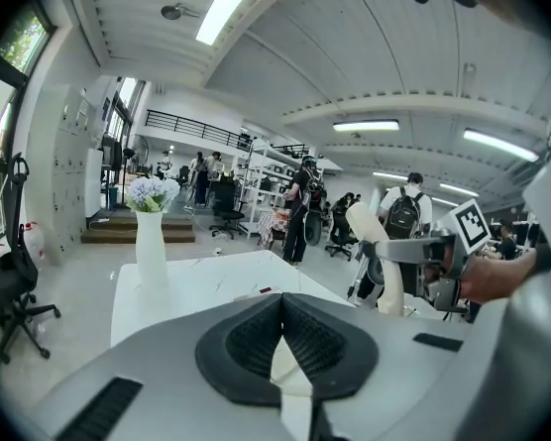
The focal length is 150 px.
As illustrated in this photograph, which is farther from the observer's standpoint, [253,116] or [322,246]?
[322,246]

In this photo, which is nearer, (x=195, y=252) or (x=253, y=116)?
(x=195, y=252)

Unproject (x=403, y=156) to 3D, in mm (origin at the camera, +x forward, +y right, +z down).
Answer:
(3099, 3447, -1782)

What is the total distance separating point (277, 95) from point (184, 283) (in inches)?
131.47

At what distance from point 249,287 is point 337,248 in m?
3.189

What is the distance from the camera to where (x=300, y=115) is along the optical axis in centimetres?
288.9

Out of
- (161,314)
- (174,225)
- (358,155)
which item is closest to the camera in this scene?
(161,314)

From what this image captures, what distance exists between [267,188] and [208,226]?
5.045 ft

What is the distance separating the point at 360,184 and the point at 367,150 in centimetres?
162.7

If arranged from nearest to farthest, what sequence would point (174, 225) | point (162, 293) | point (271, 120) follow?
point (162, 293), point (174, 225), point (271, 120)

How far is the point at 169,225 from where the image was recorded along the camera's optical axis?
2.311 m

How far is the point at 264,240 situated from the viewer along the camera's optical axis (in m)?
2.374

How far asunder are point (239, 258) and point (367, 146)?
455.6 cm

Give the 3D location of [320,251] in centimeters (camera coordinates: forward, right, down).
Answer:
(326.1, 102.3, 69.9)

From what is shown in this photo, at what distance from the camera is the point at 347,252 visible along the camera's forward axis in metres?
3.180

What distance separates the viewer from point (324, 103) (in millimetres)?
2356

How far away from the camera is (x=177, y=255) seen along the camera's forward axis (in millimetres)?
1857

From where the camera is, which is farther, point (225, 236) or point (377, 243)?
point (225, 236)

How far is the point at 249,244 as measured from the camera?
282.3cm

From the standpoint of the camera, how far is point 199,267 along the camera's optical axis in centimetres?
55.2

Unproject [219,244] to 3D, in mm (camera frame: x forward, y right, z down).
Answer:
(2526, -985, 414)

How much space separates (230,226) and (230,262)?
274.1cm

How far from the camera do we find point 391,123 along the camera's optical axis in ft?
5.499
